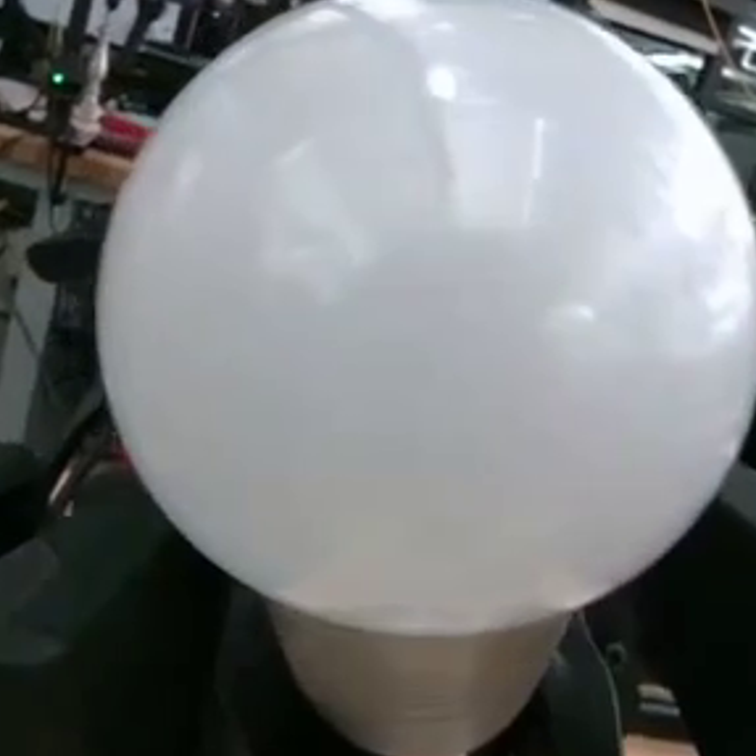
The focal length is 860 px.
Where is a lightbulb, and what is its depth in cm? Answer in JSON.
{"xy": [433, 304], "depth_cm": 5.8}
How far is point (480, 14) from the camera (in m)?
0.066
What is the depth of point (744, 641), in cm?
7.7
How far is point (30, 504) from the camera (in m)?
0.155
